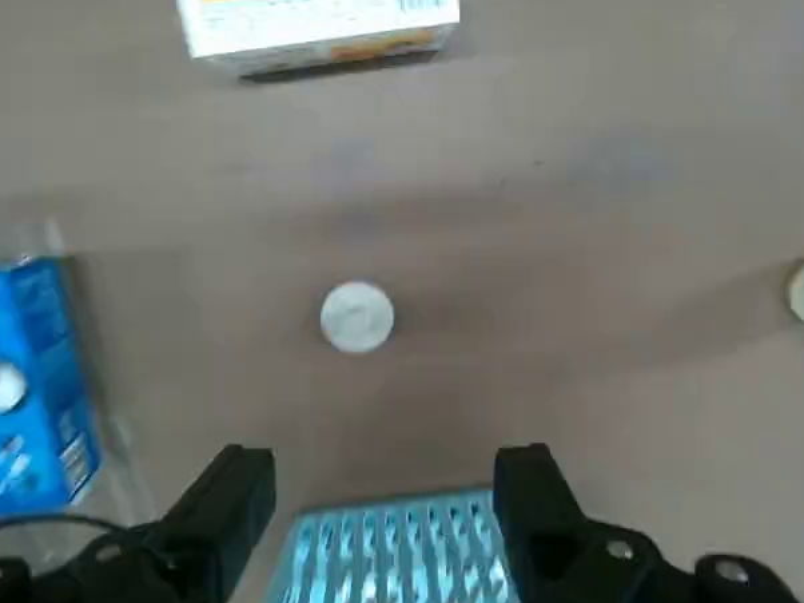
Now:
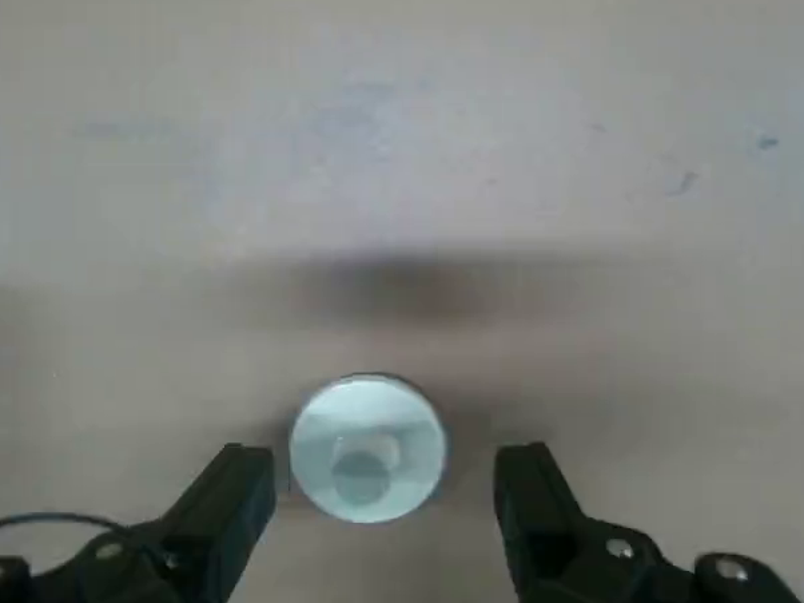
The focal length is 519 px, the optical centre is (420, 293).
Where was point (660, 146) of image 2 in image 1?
[488, 167]
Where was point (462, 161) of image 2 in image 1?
[395, 178]
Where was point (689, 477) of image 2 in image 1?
[511, 323]
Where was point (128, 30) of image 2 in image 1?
[231, 121]
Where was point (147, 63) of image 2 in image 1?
[241, 137]
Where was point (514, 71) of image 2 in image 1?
[417, 135]
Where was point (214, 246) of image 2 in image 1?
[278, 223]
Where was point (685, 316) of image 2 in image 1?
[504, 247]
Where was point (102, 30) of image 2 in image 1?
[218, 122]
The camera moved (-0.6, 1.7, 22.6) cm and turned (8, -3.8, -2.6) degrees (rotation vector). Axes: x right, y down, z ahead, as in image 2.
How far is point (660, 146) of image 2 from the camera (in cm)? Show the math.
Match in image 1: (488, 167)
Lens distortion: small
With the camera's turn undone = (488, 167) rotated by (-8, 3.8, 2.6) degrees = (525, 245)
Shift in x = 525 - 660 = -135 px
Pixels from centre = 525 - 420 = 105 px
Depth = (focal length * move right - pixels from centre * move ahead) / shift = (519 * (-0.6) - 105 * 22.6) / (-135) = (-311.4 - 2373) / (-135) = -2684.4 / (-135) = 19.9 cm
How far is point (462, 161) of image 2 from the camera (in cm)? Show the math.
Match in image 1: (395, 178)
Lens distortion: small
With the camera's turn undone = (395, 178) rotated by (-8, 3.8, 2.6) degrees = (433, 252)
Shift in y = 252 - 161 = 91 px
Pixels from centre = 252 - 293 = -41 px
Depth = (focal length * move down - pixels from centre * move ahead) / shift = (519 * 1.7 - (-41) * 22.6) / 91 = (882.3 - (-926.6)) / 91 = 1808.9 / 91 = 19.9 cm
